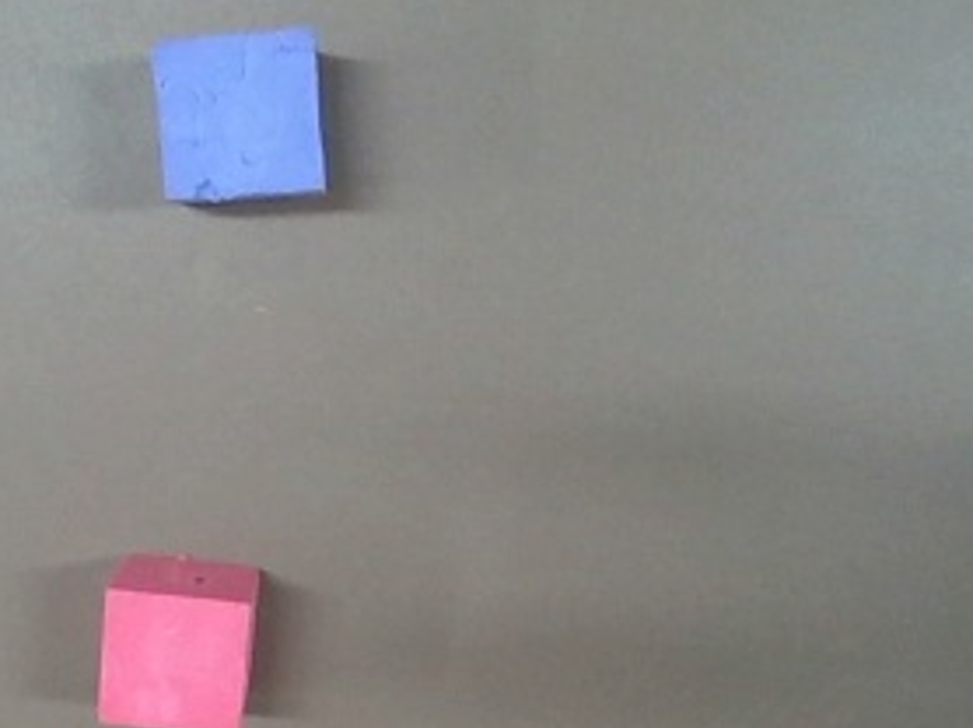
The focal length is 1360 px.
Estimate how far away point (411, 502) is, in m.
0.602
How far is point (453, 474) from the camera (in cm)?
59.9
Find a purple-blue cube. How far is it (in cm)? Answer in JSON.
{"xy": [243, 103], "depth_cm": 51.1}
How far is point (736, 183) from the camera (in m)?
0.566
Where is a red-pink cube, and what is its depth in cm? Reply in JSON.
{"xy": [180, 610], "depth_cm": 55.6}
